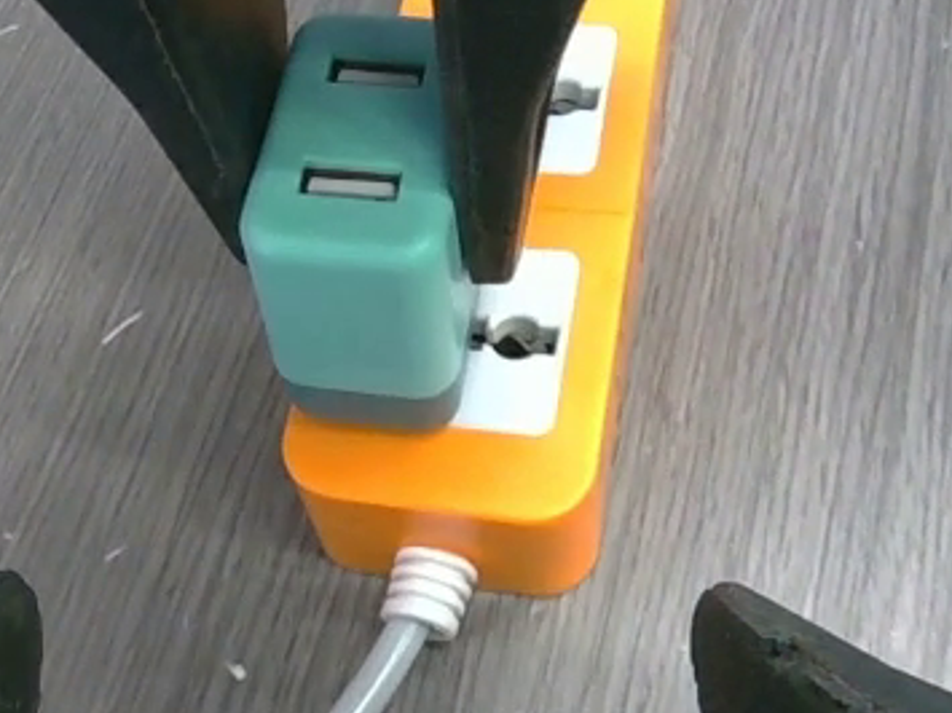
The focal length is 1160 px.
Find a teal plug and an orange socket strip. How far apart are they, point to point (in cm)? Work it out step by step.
Teal plug: pixel (349, 218), depth ≈ 13.9 cm
Orange socket strip: pixel (484, 494), depth ≈ 16.9 cm
Difference in the image plane ≈ 3.8 cm
Depth difference = 16.9 - 13.9 = 3.0 cm
Distance = √(difference in the image plane² + depth difference²) = √(3.8² + 3.0²) = 4.8 cm
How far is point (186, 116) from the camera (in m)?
0.130
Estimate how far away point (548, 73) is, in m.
0.118
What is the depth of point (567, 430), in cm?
17.1
